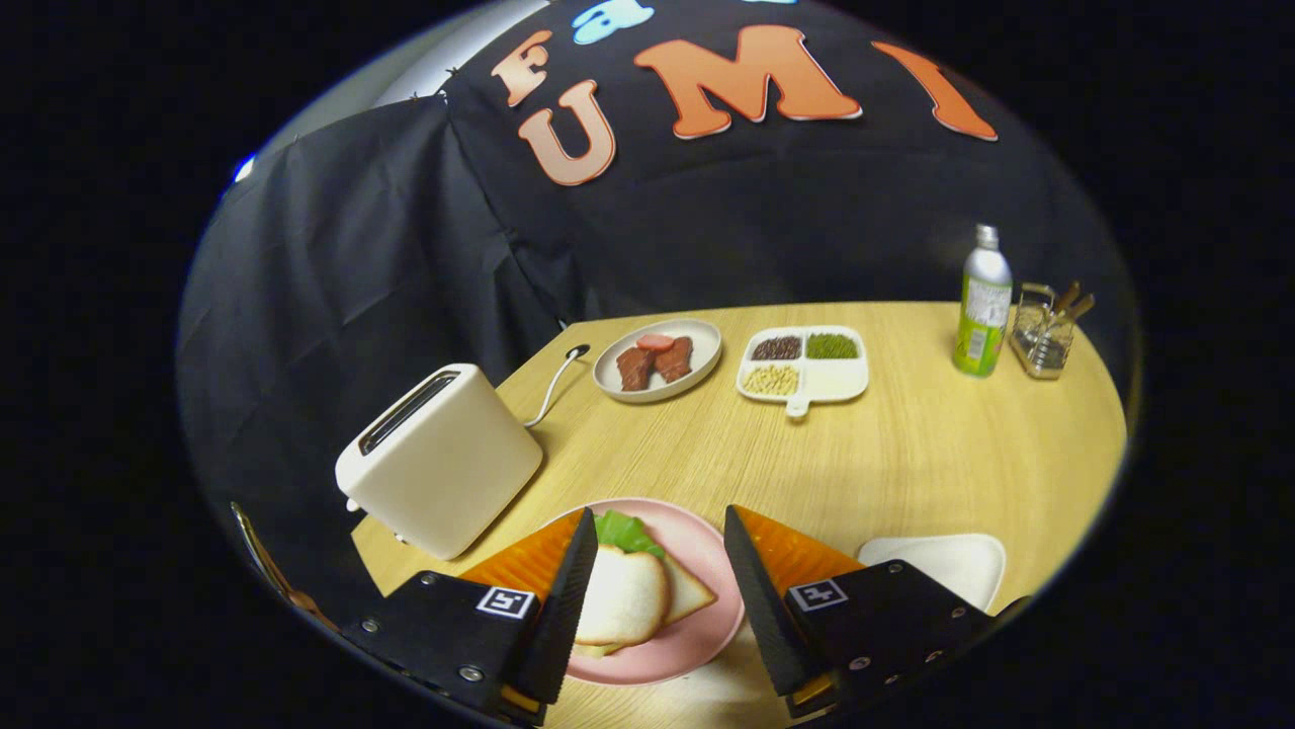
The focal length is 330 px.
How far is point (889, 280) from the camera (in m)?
0.498
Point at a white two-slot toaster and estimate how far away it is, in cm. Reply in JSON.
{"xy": [438, 464], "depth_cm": 25.8}
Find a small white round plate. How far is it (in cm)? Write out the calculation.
Position in the image: (681, 327)
Endpoints: (597, 383), (720, 338)
Size in pixels = sqrt((720 - 597)^2 + (383 - 338)^2) = 131 px
Real size ≈ 20.4 cm
Depth = focal length * real size / size in pixels = 330 * 20.4 / 131 = 51.4 cm
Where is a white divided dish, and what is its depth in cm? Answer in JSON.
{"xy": [830, 378], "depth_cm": 33.9}
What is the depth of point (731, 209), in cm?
58.0
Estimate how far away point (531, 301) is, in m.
1.035
